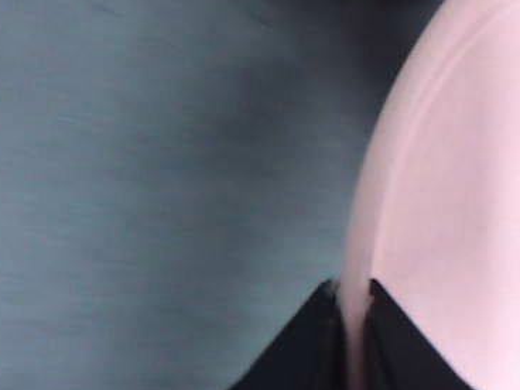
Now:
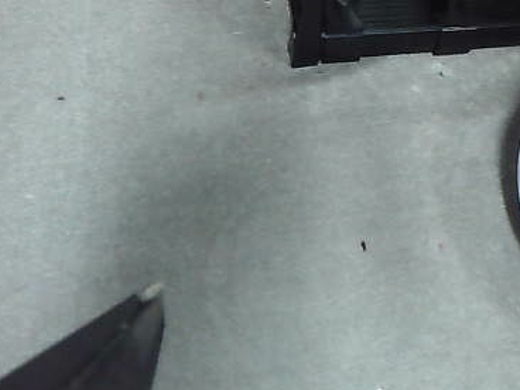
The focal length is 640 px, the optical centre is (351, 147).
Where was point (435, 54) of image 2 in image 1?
out of view
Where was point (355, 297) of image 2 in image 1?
hidden
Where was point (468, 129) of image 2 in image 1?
out of view
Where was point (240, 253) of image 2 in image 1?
[281, 202]
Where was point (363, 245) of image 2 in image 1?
hidden
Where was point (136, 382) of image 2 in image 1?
on the gripper
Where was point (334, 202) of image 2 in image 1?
hidden
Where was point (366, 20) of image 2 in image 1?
out of view
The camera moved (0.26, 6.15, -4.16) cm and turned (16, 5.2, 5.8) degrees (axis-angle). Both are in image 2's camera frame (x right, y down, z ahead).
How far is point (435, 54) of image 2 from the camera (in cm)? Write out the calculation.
Match in image 1: out of view, so can't triangulate
Depth ≈ 39.6 cm
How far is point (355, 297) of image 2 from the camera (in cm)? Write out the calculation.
Match in image 1: hidden, so can't triangulate
Depth ≈ 33.0 cm
